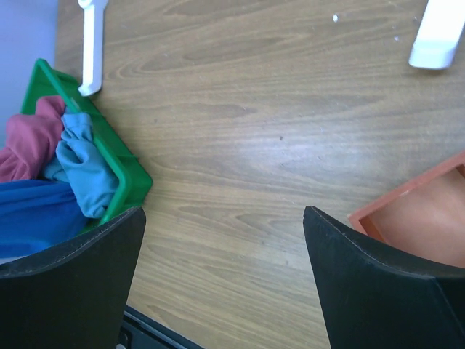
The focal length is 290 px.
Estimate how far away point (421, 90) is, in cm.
24.7
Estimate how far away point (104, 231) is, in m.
0.108
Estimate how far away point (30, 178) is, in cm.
42.2
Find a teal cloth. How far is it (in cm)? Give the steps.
Pixel: (83, 163)
Endpoints: (62, 134), (101, 217)
Span in the image = √((101 - 62)² + (217 - 134)²) = 92 px
True span ≈ 13.3 cm
Depth = focal length × true span / span in the image = 290 × 13.3 / 92 = 41.9 cm
